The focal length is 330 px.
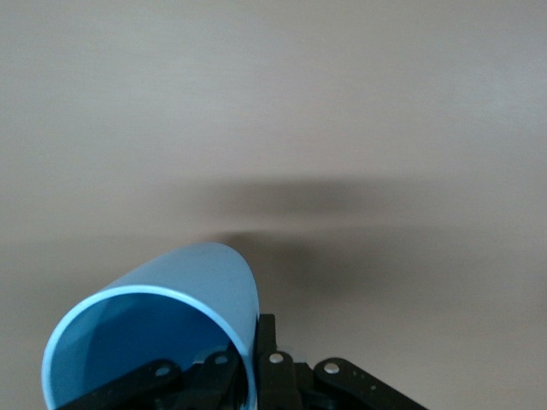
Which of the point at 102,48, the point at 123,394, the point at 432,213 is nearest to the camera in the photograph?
the point at 123,394

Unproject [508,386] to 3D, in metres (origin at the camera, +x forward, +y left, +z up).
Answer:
(0.344, -0.242, -0.186)

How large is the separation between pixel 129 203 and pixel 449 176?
0.886 feet

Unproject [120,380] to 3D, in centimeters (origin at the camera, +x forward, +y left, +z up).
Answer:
(10.5, 5.0, -5.5)

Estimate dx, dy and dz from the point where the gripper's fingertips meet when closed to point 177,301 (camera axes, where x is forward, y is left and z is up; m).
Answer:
(0.050, 0.054, 0.002)

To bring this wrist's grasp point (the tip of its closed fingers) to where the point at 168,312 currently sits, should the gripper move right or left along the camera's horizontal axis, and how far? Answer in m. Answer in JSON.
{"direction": "left", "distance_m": 0.057}

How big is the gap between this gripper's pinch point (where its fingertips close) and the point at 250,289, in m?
0.025

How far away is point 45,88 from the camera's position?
9.54 inches

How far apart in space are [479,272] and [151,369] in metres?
0.306

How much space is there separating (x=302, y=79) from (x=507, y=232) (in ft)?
0.758

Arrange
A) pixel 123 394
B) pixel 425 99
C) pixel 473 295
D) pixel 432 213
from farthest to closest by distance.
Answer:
pixel 473 295 → pixel 432 213 → pixel 425 99 → pixel 123 394

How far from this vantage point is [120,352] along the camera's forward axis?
0.168 metres

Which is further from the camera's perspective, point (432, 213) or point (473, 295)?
point (473, 295)

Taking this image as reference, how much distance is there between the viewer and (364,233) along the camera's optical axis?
0.290 meters

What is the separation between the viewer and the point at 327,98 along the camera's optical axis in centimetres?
25.8

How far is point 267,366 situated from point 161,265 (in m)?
0.070

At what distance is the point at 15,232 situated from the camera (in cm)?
26.7

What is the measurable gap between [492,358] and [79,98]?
0.445 m

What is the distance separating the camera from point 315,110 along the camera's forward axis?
0.260 m

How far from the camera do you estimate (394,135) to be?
0.270 meters

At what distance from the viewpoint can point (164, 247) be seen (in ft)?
0.920

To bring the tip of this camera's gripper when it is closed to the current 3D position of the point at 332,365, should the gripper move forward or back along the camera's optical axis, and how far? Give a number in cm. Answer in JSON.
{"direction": "back", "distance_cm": 5.4}

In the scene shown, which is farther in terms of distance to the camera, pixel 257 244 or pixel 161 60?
pixel 257 244

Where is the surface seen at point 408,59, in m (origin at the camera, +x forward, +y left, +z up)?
(0.256, -0.103, 0.116)

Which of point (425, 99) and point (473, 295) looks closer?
point (425, 99)

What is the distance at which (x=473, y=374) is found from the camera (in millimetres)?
337
